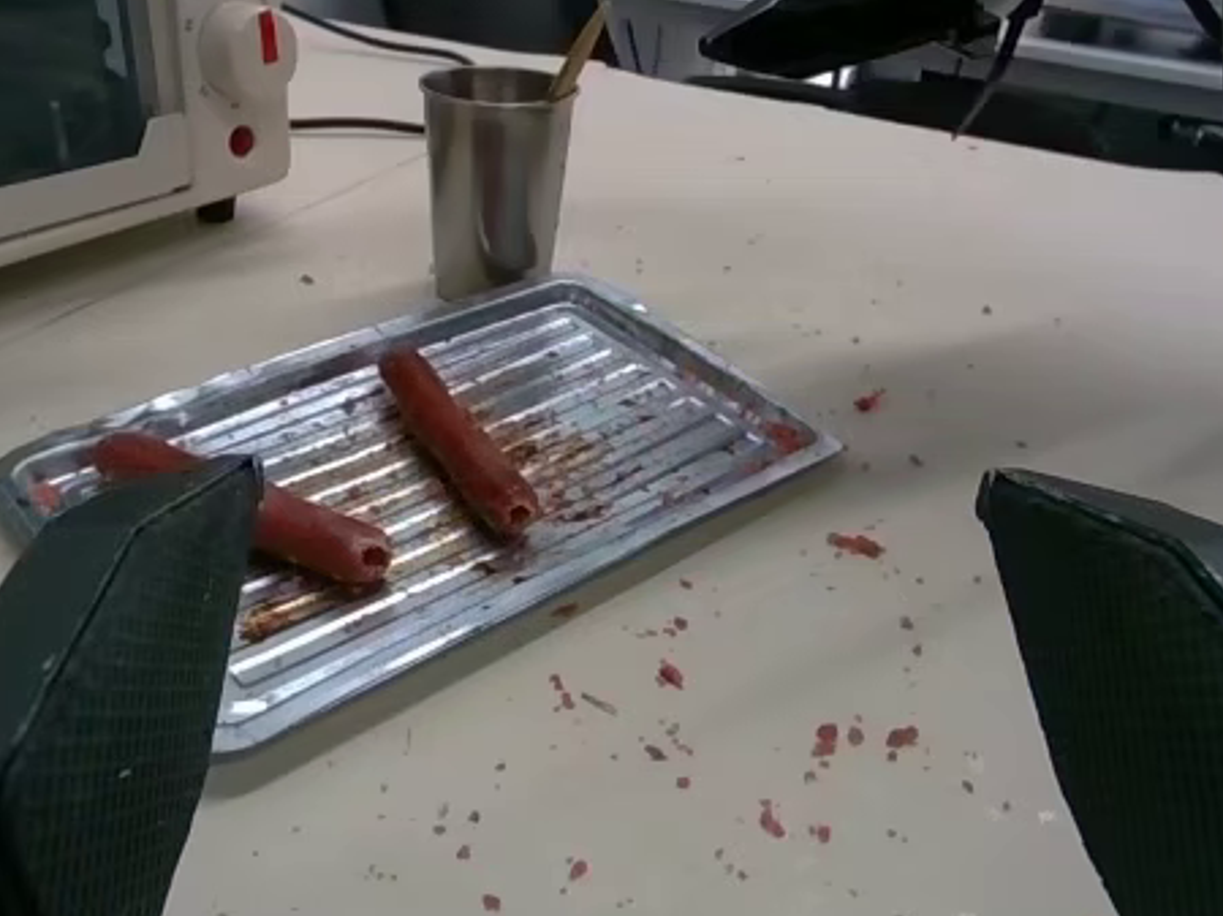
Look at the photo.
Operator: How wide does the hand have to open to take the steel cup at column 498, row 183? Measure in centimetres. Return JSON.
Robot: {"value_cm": 5.0}
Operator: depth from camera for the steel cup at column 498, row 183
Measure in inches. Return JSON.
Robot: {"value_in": 16.0}
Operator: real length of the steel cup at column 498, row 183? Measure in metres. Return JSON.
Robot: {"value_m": 0.085}
